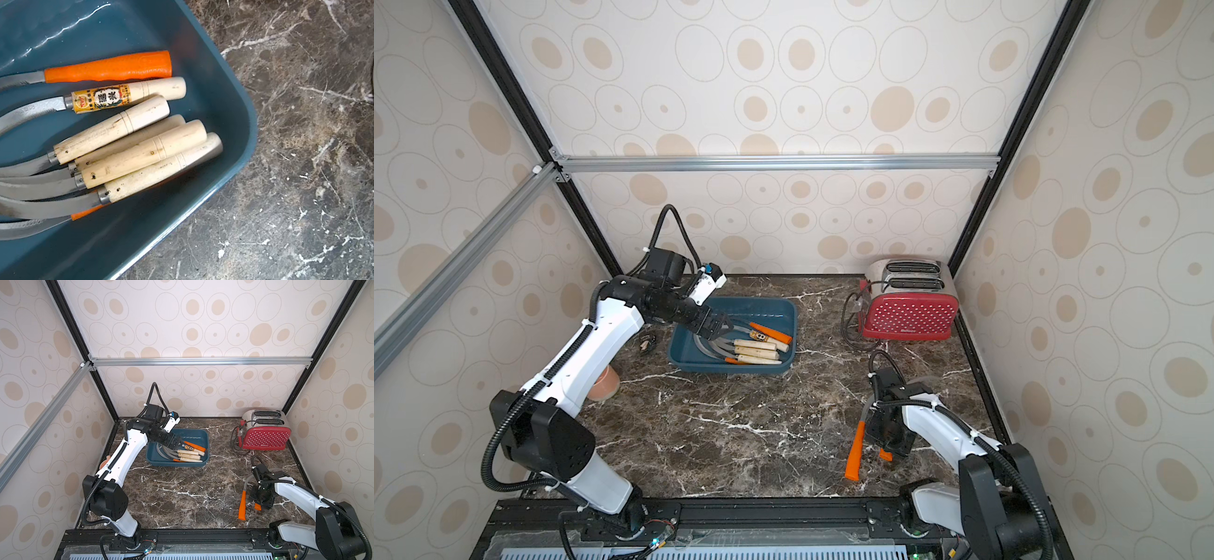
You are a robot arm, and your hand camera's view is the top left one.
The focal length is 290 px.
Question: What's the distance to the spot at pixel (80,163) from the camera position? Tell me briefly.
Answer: The camera is 27.7cm from the spot at pixel (80,163).

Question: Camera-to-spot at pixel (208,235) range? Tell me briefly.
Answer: 34.2cm from the camera.

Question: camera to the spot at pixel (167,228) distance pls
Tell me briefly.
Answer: I'd say 25.2cm.

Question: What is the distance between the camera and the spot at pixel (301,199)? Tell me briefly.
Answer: Estimated at 38.9cm.

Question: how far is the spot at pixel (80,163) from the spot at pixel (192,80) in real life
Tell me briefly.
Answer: 15.3cm or so.

